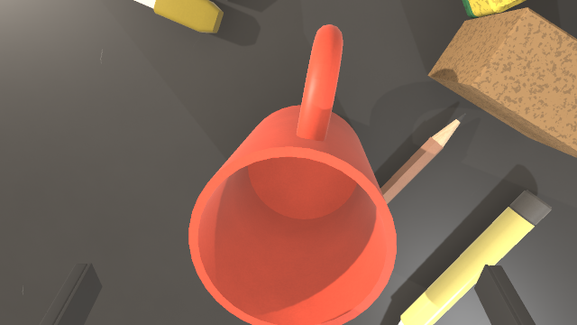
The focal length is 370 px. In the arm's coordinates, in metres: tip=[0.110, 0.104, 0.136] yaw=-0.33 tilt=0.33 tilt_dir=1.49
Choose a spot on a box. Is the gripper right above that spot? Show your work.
Box: at (517, 74)
Going straight down, the gripper lands at: (305, 158)
Error right in the picture ≈ 0.074 m
Error up in the picture ≈ 0.047 m
Picture right, in the arm's axes = (cos(yaw), sin(yaw)) = (cos(-0.33), sin(-0.33)) = (0.946, -0.324)
Picture up, in the arm's axes = (-sin(yaw), cos(yaw)) = (0.324, 0.946)
Move = error right × picture right + error up × picture up = 0.074 × (0.946, -0.324) + 0.047 × (0.324, 0.946) = (0.085, 0.020) m
Target = tip + move = (0.110, 0.104) + (0.085, 0.020) = (0.195, 0.124) m
Distance to move = √(0.085² + 0.020²) = 0.087 m
Lined up (within 0.02 m)? 0.087 ≥ 0.02, so no
